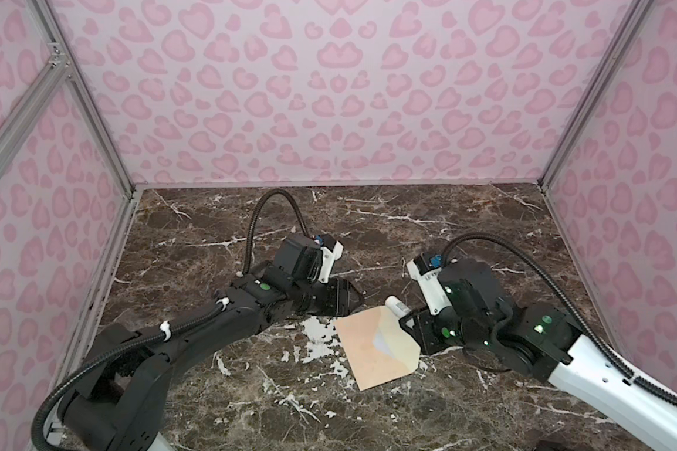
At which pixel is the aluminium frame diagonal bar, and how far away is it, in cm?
(40, 92), 85.4 cm
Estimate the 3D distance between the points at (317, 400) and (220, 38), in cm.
78.0
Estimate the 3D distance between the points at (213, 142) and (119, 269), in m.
0.399
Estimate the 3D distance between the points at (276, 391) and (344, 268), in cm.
32.6
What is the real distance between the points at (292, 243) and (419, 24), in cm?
58.1
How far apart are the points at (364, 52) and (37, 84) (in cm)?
67.8
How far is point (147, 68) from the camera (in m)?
1.003
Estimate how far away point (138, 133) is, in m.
1.139
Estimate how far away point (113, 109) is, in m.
1.083
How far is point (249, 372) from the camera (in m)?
0.898
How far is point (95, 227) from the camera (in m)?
1.131
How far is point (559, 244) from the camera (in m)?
1.097
